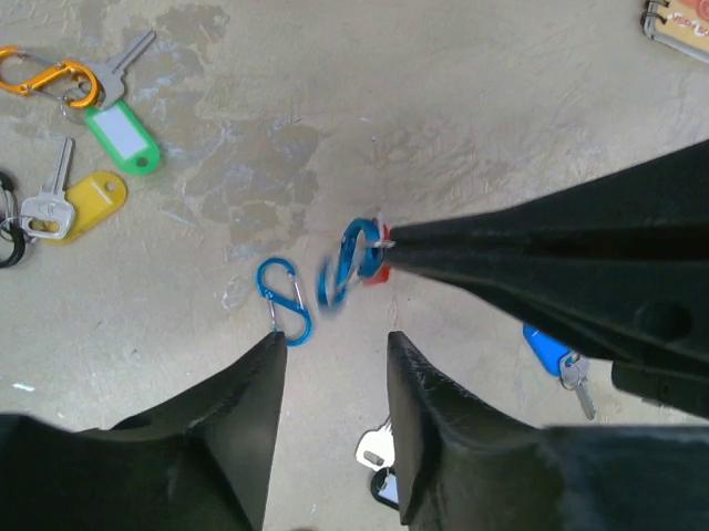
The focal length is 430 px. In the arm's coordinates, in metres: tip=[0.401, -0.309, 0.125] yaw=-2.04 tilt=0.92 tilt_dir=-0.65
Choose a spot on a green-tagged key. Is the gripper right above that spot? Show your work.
Green-tagged key: pixel (116, 127)
Going straight down, the gripper lands at: (303, 323)
Gap right in the picture: about -0.099 m
Gap up in the picture: about 0.103 m
Picture right, in the arm's axes = (cos(yaw), sin(yaw)) = (cos(-2.04), sin(-2.04)) = (-0.452, -0.892)
Picture up, in the arm's axes = (-sin(yaw), cos(yaw)) = (0.892, -0.452)
Move = gap right * picture right + gap up * picture up = -0.099 * (-0.452, -0.892) + 0.103 * (0.892, -0.452) = (0.137, 0.042) m
Target = tip + move = (0.401, -0.309) + (0.137, 0.042) = (0.538, -0.267) m
Length of the move = sqrt(0.137^2 + 0.042^2) = 0.143 m
Lined up (within 0.02 m)? 0.143 >= 0.02, so no
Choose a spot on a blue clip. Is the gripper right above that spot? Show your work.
Blue clip: pixel (274, 298)
Going straight down, the gripper lands at: (303, 323)
Gap right in the picture: about -0.016 m
Gap up in the picture: about 0.014 m
Picture right, in the arm's axes = (cos(yaw), sin(yaw)) = (cos(-2.04), sin(-2.04)) = (-0.452, -0.892)
Picture up, in the arm's axes = (-sin(yaw), cos(yaw)) = (0.892, -0.452)
Move = gap right * picture right + gap up * picture up = -0.016 * (-0.452, -0.892) + 0.014 * (0.892, -0.452) = (0.020, 0.008) m
Target = tip + move = (0.401, -0.309) + (0.020, 0.008) = (0.421, -0.301) m
Length of the move = sqrt(0.020^2 + 0.008^2) = 0.022 m
Lined up (within 0.02 m)? 0.022 >= 0.02, so no
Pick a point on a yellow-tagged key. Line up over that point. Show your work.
Yellow-tagged key: pixel (100, 194)
Going straight down, the gripper lands at: (303, 323)
Gap right in the picture: about -0.106 m
Gap up in the picture: about 0.068 m
Picture right, in the arm's axes = (cos(yaw), sin(yaw)) = (cos(-2.04), sin(-2.04)) = (-0.452, -0.892)
Picture up, in the arm's axes = (-sin(yaw), cos(yaw)) = (0.892, -0.452)
Move = gap right * picture right + gap up * picture up = -0.106 * (-0.452, -0.892) + 0.068 * (0.892, -0.452) = (0.109, 0.064) m
Target = tip + move = (0.401, -0.309) + (0.109, 0.064) = (0.510, -0.245) m
Length of the move = sqrt(0.109^2 + 0.064^2) = 0.126 m
Lined up before the move (within 0.02 m)? 0.126 >= 0.02, so no
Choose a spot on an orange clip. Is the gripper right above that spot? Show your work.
Orange clip: pixel (60, 69)
Going straight down, the gripper lands at: (303, 323)
Gap right in the picture: about -0.125 m
Gap up in the picture: about 0.130 m
Picture right, in the arm's axes = (cos(yaw), sin(yaw)) = (cos(-2.04), sin(-2.04)) = (-0.452, -0.892)
Picture up, in the arm's axes = (-sin(yaw), cos(yaw)) = (0.892, -0.452)
Move = gap right * picture right + gap up * picture up = -0.125 * (-0.452, -0.892) + 0.130 * (0.892, -0.452) = (0.172, 0.053) m
Target = tip + move = (0.401, -0.309) + (0.172, 0.053) = (0.573, -0.256) m
Length of the move = sqrt(0.172^2 + 0.053^2) = 0.180 m
Lined up (within 0.02 m)? 0.180 >= 0.02, so no
